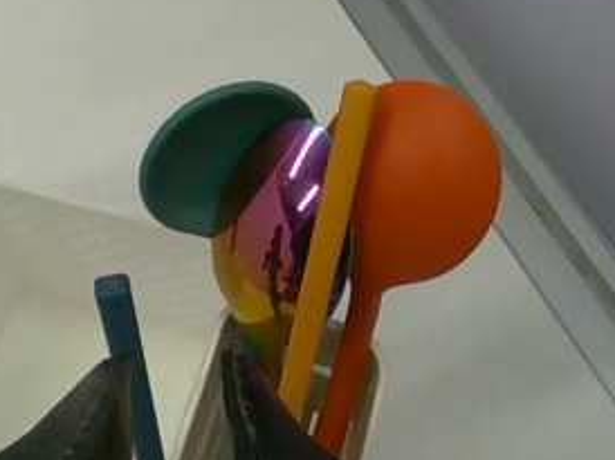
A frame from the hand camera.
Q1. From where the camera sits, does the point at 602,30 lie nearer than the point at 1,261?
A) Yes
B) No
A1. B)

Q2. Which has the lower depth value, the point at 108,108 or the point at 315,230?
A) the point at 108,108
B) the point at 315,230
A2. B)

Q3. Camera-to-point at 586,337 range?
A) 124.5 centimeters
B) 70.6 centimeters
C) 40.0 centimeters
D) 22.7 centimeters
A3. C)

